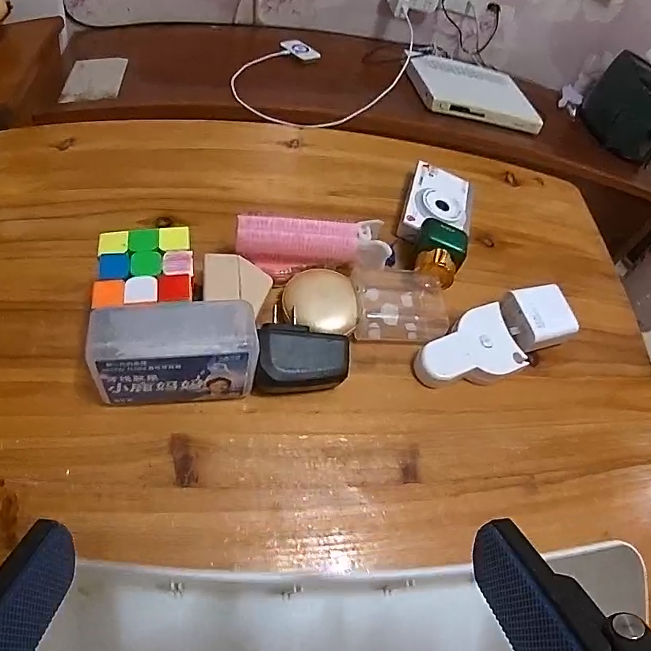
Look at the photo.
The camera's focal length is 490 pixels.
Query: From the camera's point of view, which is nearer: the white tray located at 609,557 or the white charger located at 542,317?
Result: The white tray
Query: the gold compact located at 320,310 how wide
(Unit: inches)
Result: 1.9 inches
Query: If you measured from the camera, would the grey lidded box located at 169,352 or the black charger located at 302,359 be closer?
Result: The grey lidded box
Query: Please tell me the depth of the pink roller located at 296,238 as seen from the camera. (Unit: inches)
Result: 11.8 inches
Query: dist the white charger located at 542,317 to the wooden table located at 268,474 (inches)?
Result: 9.1 inches
